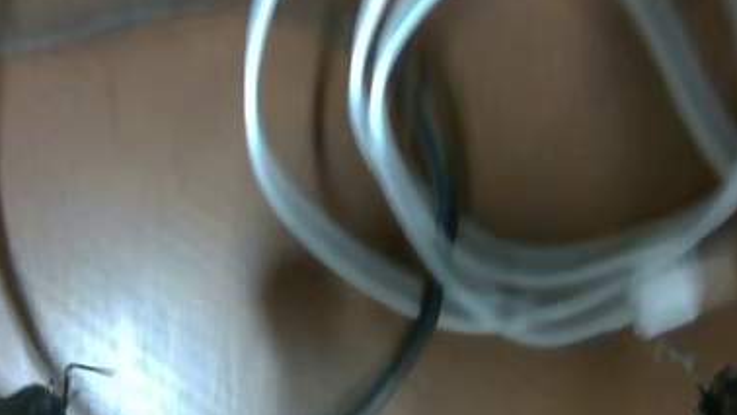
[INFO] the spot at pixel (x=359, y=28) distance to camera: 6.2 inches
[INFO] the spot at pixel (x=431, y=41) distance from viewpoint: 6.2 inches
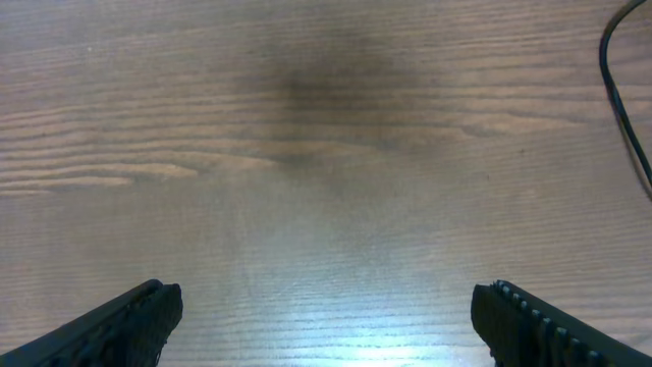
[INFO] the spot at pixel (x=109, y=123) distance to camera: 12.0 inches
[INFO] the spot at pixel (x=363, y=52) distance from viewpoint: 11.9 inches
